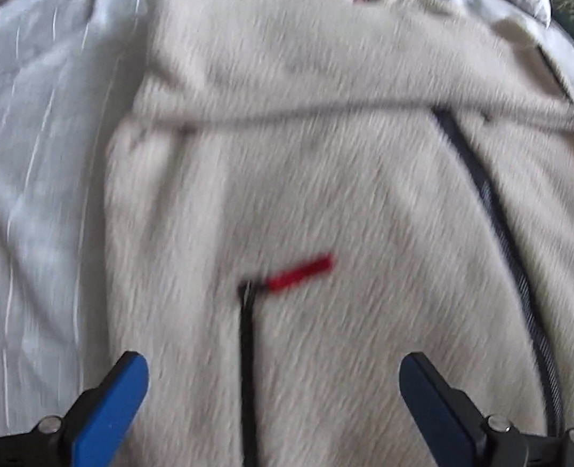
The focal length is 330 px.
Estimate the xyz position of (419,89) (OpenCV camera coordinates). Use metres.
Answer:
(0.115, -0.128, 0.252)

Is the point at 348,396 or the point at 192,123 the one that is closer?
the point at 348,396

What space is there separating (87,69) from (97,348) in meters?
0.291

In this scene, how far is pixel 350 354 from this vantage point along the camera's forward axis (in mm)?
156

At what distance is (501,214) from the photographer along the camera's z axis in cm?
20.9

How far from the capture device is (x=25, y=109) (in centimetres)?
25.0

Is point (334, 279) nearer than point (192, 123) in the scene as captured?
Yes

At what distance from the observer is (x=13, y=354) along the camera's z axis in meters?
0.156

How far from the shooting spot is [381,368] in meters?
0.153

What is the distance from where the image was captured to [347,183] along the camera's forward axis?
205 mm

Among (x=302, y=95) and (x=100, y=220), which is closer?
(x=100, y=220)

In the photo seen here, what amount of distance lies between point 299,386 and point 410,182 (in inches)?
5.78

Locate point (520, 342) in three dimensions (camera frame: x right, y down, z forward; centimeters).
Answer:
(14.9, 6.3, 16.0)

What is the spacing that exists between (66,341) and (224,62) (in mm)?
237

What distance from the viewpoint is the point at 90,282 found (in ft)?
0.607

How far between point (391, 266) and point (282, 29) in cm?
22.8

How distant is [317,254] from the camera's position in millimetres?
183

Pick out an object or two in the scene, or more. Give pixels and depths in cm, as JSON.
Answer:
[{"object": "cream fleece jacket", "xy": [340, 185], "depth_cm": 20.4}, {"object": "pale blue checked sheet", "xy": [19, 206], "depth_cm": 20.3}]
